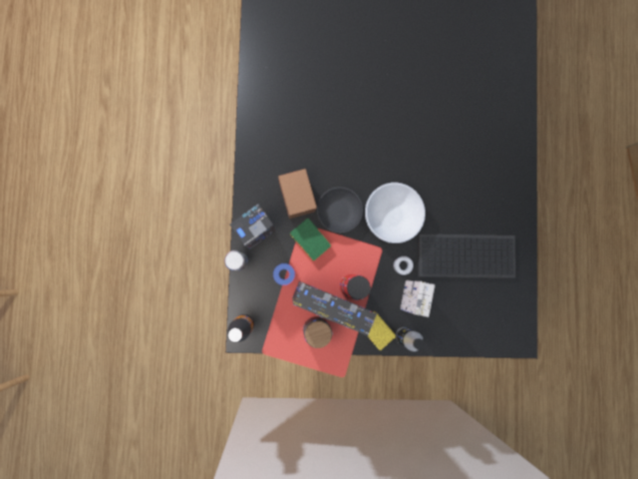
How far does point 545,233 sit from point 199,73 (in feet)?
6.028

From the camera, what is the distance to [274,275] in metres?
1.357

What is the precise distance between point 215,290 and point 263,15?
120.2 centimetres

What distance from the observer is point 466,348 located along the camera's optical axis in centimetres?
140.1

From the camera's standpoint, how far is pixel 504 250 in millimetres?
1413

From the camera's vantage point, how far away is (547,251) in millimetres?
2252

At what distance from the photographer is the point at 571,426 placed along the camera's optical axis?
220.0 cm

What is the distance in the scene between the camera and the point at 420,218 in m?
1.374

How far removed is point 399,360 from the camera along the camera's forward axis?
2.165 metres

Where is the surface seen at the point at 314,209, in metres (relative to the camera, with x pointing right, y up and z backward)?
(-0.013, 0.087, -1.327)

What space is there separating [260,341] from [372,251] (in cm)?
42.6

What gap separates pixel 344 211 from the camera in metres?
1.400

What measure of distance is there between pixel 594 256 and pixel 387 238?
145.8cm

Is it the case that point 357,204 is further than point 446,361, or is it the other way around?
point 446,361

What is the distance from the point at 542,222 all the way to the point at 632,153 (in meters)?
0.581

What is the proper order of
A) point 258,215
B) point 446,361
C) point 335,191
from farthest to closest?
1. point 446,361
2. point 335,191
3. point 258,215

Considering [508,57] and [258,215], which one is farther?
[508,57]

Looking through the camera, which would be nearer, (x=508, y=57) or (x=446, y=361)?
(x=508, y=57)

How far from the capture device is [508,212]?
1440 millimetres

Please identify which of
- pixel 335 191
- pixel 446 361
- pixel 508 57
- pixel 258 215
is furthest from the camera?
pixel 446 361

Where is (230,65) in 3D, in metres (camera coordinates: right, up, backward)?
(-0.421, 0.831, -2.207)

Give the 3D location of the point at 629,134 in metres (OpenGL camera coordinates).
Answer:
(1.561, 0.529, -2.324)

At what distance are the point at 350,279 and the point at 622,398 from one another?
71.59 inches
